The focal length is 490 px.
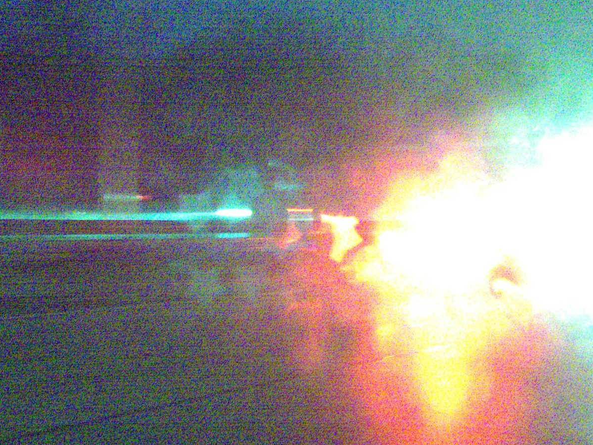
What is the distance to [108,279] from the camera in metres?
8.11

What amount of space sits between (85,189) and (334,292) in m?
21.5

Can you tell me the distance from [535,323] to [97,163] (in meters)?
25.7

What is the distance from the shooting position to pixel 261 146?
36.2 metres

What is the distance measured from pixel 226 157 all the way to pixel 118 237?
88.7 feet

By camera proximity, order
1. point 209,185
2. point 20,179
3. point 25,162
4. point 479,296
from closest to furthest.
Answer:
point 479,296 → point 20,179 → point 25,162 → point 209,185

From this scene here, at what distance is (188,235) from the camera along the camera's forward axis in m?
9.39

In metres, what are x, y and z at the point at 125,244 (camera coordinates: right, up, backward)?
(-3.09, -0.38, -8.59)

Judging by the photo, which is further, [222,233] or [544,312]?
[222,233]

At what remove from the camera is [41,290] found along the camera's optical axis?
24.3 ft

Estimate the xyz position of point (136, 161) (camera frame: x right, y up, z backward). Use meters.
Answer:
(-11.41, 4.14, -33.76)

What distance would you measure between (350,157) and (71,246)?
1750 inches

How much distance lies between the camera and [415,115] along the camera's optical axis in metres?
13.8

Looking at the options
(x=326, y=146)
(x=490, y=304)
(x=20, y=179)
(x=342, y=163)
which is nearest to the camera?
(x=490, y=304)

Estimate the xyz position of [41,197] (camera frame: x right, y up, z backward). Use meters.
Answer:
(-12.50, 1.19, -22.89)

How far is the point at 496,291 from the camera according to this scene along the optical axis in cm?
917

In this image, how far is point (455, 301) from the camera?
847 centimetres

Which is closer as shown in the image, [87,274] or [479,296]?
[87,274]

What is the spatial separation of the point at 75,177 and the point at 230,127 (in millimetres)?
10276

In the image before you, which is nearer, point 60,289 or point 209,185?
point 60,289

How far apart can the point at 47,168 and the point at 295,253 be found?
1799 centimetres

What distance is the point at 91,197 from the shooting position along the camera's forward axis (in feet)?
80.9

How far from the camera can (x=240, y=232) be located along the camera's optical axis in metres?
12.0
